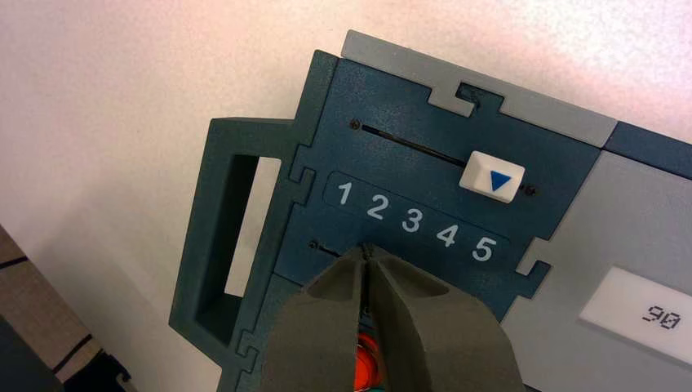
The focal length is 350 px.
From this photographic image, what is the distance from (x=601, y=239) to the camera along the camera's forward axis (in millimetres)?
127

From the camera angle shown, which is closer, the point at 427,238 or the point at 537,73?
the point at 427,238

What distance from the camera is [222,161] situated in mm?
155

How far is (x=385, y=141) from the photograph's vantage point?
13.6 centimetres

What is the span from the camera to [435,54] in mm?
205

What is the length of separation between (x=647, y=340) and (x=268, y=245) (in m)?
0.157

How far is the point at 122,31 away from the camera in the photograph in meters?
0.249

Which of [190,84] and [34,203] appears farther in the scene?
[34,203]

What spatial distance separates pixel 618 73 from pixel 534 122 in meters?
0.111

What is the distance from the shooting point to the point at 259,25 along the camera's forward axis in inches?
8.89

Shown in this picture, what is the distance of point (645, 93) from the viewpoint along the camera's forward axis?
0.609ft

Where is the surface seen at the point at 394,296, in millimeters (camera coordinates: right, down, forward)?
(13, 27, 93)

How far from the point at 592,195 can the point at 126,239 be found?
327 mm

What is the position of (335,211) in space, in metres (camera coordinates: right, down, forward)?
(-0.004, 0.007, 0.147)

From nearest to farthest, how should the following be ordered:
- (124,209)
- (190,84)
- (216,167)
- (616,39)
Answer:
(216,167), (616,39), (190,84), (124,209)

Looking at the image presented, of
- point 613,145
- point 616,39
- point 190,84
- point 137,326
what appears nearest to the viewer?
point 613,145

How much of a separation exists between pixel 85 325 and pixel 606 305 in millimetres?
418

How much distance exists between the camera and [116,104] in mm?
265

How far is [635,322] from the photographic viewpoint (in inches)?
5.19

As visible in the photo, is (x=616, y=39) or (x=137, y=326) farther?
(x=137, y=326)

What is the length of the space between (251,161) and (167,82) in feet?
0.435

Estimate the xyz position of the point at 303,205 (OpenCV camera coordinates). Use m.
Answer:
(-0.018, 0.005, 0.150)

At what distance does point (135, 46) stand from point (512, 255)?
27.8cm
